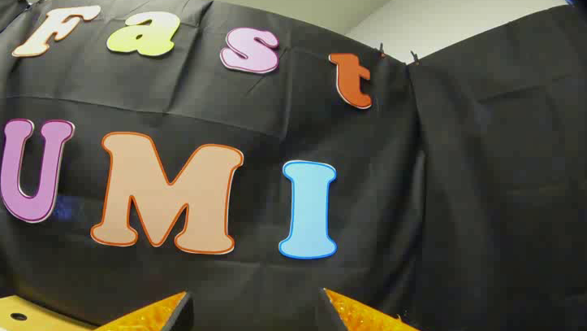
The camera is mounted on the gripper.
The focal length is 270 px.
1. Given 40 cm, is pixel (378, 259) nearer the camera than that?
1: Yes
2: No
2
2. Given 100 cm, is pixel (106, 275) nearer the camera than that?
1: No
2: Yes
2
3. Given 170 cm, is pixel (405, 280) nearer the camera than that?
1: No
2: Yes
2
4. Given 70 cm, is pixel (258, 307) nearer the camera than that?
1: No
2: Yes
2
